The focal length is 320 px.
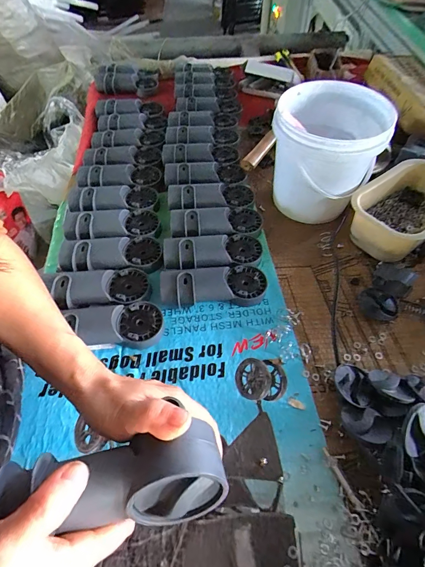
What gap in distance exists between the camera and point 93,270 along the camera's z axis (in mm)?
503

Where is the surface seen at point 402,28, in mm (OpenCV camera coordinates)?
(463, -622, 781)

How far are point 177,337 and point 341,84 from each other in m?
0.503

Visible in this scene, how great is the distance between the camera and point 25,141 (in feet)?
4.287

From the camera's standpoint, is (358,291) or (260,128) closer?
(358,291)

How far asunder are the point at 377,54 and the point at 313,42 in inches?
9.43

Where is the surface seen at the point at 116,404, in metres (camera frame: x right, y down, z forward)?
(-0.071, 0.089, 0.235)

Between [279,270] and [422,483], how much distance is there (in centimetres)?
32.9

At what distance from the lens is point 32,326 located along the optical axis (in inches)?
10.74

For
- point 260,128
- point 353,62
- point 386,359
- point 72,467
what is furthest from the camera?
point 353,62

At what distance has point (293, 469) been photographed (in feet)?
1.227

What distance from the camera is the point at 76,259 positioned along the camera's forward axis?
51.1 cm

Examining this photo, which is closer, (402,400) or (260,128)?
(402,400)

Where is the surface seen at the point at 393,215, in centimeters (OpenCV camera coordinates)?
(32.6, -12.2, 57.7)

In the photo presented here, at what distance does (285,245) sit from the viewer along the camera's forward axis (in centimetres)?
58.6

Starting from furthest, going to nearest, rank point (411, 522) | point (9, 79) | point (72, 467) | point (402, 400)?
point (9, 79), point (402, 400), point (411, 522), point (72, 467)

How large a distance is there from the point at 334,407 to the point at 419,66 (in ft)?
2.448

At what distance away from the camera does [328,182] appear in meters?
0.501

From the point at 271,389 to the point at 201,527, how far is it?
6.79 inches

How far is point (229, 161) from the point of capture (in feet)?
2.225

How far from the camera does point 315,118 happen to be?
1.927ft

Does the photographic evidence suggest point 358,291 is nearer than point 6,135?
Yes

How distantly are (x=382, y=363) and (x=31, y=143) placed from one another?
1.463m
